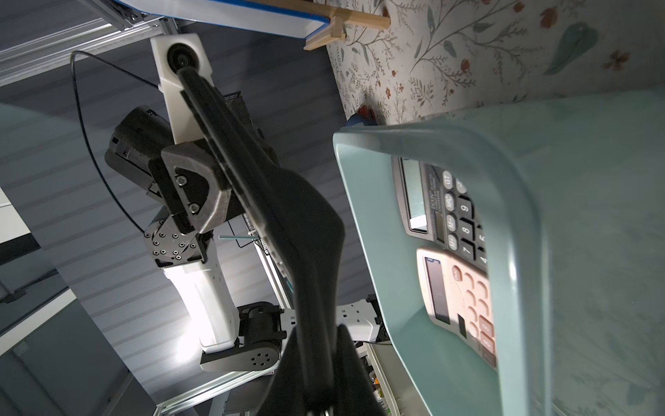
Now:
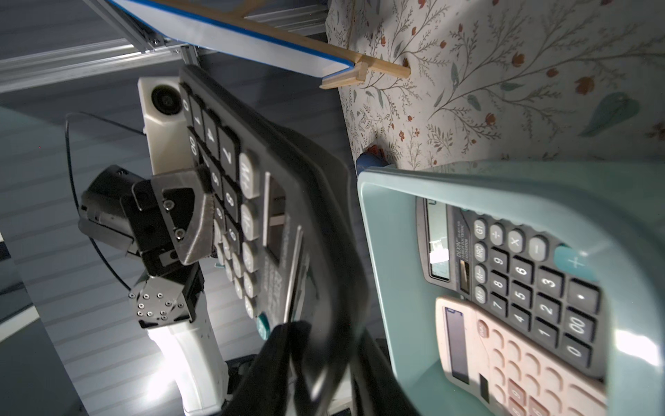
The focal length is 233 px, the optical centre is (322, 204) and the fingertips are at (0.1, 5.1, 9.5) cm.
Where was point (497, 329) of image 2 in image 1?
[468, 272]
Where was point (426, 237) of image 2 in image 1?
[404, 192]
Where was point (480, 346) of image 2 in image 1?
[456, 289]
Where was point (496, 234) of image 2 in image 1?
[458, 182]
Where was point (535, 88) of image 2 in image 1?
[504, 27]
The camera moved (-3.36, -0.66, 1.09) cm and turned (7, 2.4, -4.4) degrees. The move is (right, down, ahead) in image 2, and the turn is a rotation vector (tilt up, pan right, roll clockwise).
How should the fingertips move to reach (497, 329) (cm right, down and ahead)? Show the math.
Same point in image 1: (468, 272)
Lens distortion: small
Without the rotation = (468, 272) rotated by (-7, -2.4, 4.4) degrees = (454, 313)
Shift in x = 454 − 497 = -43 px
Pixels from centre = 454 − 322 = 132 px
Depth = (focal length × move right − pixels from centre × move ahead) / shift = (233 × (-3.36) − 132 × 1.09) / (-43) = (-782.88 − 143.88) / (-43) = -926.76 / (-43) = 21.6 cm
Right of the camera ≈ 16.3 cm
Down from the camera ≈ 10.9 cm
From the fingertips = (right, down, depth) − fingertips = (16.3, 10.9, 21.6) − (0.1, 5.1, 9.5) = (16.2, 5.8, 12.1) cm
Between the fingers? no
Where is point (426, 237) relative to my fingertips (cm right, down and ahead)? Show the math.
Same point in image 1: (404, 192)
Lens distortion: small
Without the rotation = (404, 192) rotated by (-7, -2.4, 4.4) degrees = (393, 226)
Shift in x = 393 − 426 = -33 px
Pixels from centre = 393 − 322 = 71 px
Depth = (focal length × move right − pixels from centre × move ahead) / shift = (233 × (-3.36) − 71 × 1.09) / (-33) = (-782.88 − 77.39) / (-33) = -860.27 / (-33) = 26.1 cm
Right of the camera ≈ 11.7 cm
Down from the camera ≈ 3.5 cm
From the fingertips = (right, down, depth) − fingertips = (11.7, 3.5, 26.1) − (0.1, 5.1, 9.5) = (11.6, -1.6, 16.6) cm
Between the fingers? no
